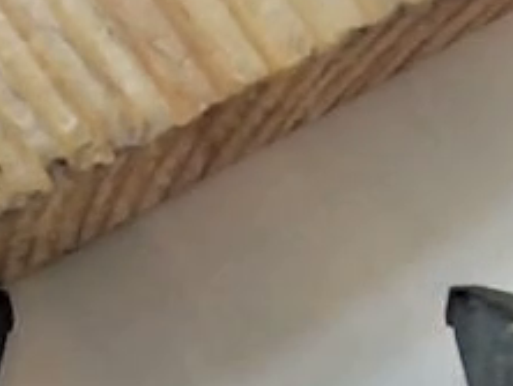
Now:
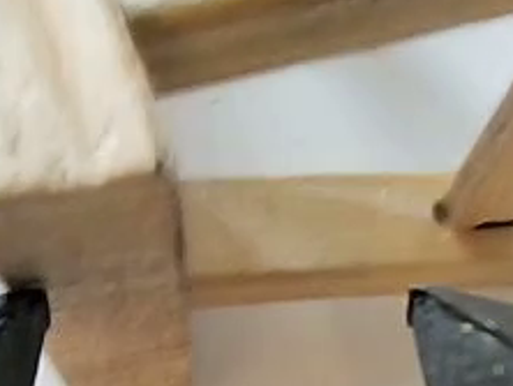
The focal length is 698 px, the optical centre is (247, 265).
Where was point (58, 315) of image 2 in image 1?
on the gripper
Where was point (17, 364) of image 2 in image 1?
on the gripper
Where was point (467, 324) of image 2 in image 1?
on the gripper
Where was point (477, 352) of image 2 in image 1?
on the gripper
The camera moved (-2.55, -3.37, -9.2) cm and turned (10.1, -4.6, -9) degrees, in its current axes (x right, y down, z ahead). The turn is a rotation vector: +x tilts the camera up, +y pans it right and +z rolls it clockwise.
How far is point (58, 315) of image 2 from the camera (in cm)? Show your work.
Match in image 1: it moves with the camera, so can't triangulate
Estimated depth: about 10.0 cm
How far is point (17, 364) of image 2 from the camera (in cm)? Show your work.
Match in image 1: it moves with the camera, so can't triangulate
Estimated depth: about 8.7 cm
